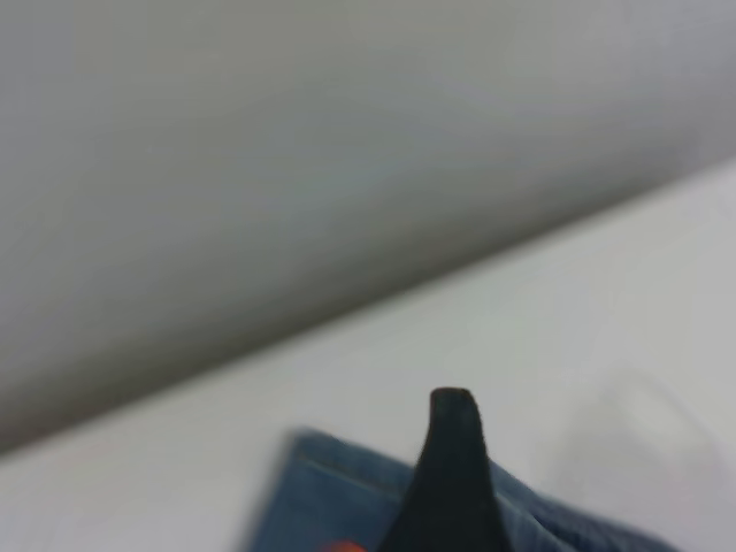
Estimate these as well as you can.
From where the picture was taken, point (x=505, y=438) is about 36.3 centimetres away.
The estimated depth of point (x=252, y=243) from the camera is 39.6 centimetres.
Depth-wise, point (x=156, y=338) exceeds point (x=221, y=22) by 12.4 centimetres.
